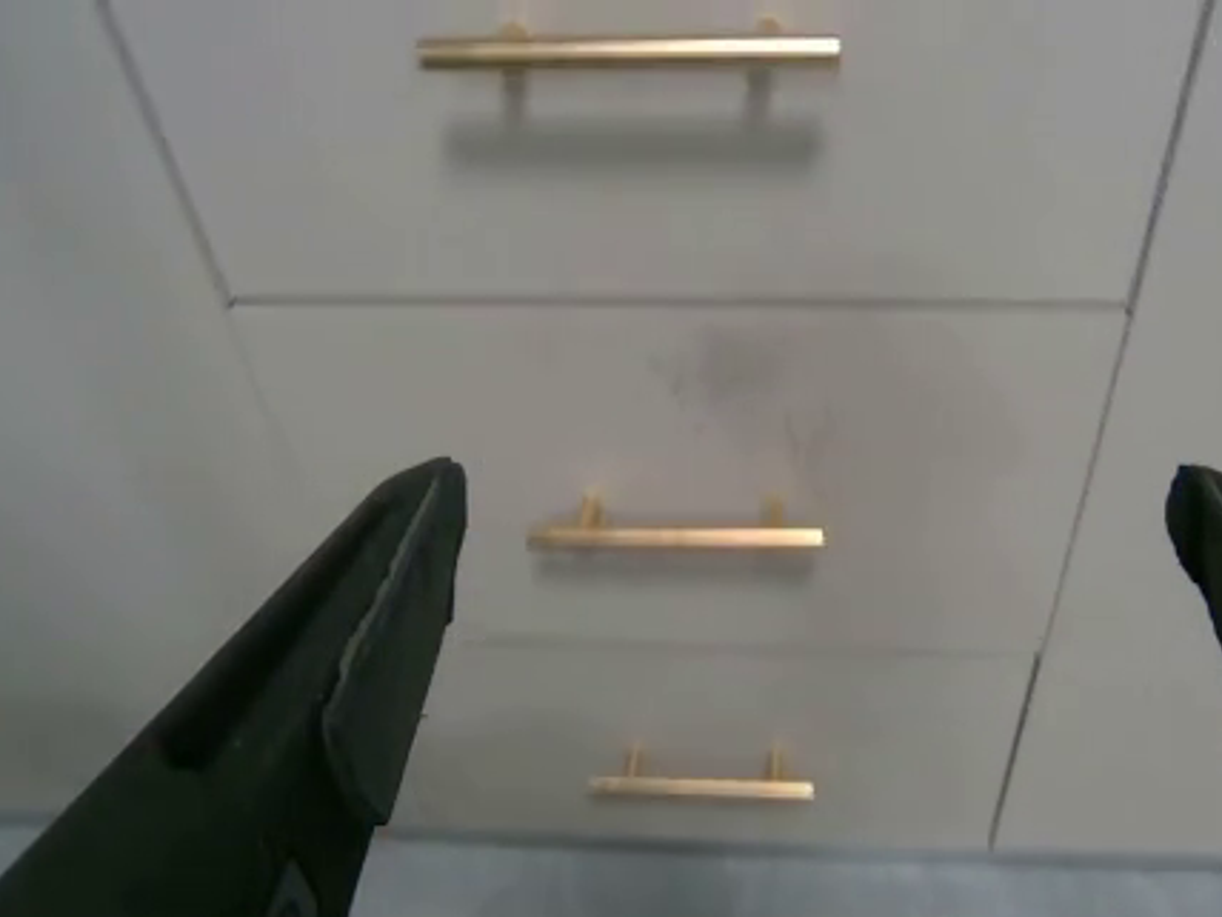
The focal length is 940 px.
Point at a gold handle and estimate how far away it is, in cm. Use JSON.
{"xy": [515, 52], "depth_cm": 32.3}
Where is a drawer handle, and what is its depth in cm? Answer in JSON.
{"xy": [640, 787], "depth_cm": 66.1}
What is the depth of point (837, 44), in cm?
31.8
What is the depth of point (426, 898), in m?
0.788
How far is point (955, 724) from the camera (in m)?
0.644
